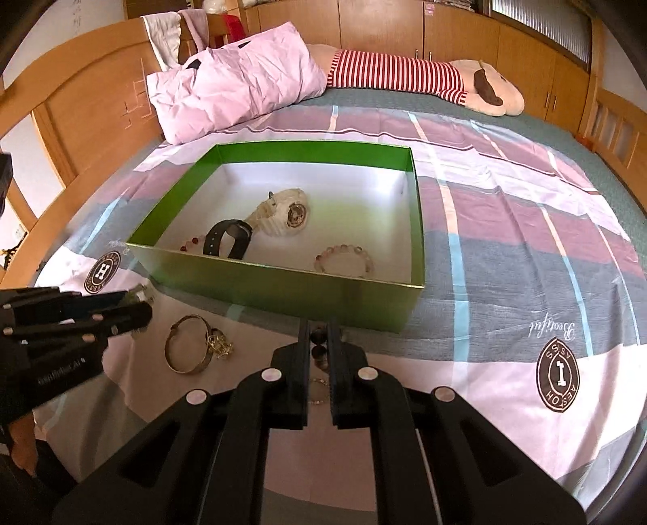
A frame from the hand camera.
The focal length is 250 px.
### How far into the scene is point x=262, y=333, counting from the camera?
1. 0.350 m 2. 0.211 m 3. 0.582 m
2.

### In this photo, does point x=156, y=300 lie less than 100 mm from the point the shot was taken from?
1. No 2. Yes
1.

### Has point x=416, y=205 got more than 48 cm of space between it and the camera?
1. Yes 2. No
2.

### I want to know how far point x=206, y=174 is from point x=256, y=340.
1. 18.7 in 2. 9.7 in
2.

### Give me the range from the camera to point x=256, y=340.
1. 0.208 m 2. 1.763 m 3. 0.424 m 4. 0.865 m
1.

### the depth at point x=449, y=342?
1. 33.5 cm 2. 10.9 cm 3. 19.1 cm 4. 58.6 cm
3.

